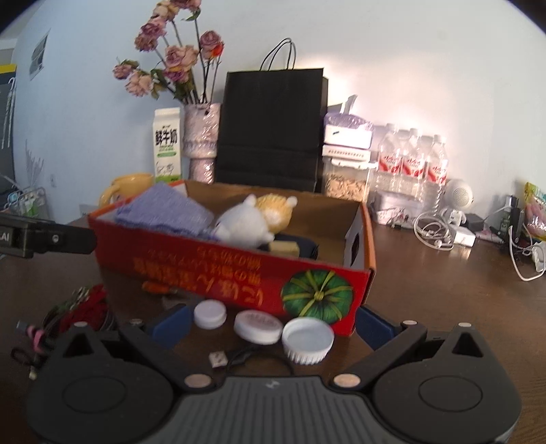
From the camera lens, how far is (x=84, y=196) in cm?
103.7

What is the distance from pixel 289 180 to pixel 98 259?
430mm

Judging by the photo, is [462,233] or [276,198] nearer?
[276,198]

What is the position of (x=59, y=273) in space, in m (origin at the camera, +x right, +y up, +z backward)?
(-0.297, -0.036, -0.258)

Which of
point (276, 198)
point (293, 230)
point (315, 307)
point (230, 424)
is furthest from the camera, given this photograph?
point (293, 230)

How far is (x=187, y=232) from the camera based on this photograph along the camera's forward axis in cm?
23.5

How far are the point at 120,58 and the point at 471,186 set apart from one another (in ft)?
4.340

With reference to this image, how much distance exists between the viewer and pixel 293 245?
0.895 ft

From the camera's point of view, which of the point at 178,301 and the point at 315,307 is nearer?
the point at 315,307

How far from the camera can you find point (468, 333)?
66mm

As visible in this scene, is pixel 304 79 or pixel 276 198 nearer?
pixel 276 198

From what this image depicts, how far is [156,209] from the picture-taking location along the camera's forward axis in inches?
10.24

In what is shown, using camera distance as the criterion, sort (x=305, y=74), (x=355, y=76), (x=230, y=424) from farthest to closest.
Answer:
(x=355, y=76), (x=305, y=74), (x=230, y=424)

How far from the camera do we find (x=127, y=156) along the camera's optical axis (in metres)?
0.846

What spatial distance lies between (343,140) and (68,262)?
1.785 feet

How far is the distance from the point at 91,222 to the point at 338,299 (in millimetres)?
290

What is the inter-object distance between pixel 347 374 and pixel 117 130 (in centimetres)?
112.6

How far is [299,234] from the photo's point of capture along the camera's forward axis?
42.0 centimetres

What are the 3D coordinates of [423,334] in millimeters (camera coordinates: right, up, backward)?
(53, -31, -75)

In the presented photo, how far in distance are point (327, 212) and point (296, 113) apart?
0.267 m

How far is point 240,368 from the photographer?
17.7cm

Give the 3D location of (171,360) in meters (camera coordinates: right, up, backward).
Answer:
(-0.029, -0.033, -0.064)

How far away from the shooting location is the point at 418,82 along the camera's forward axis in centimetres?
46.5
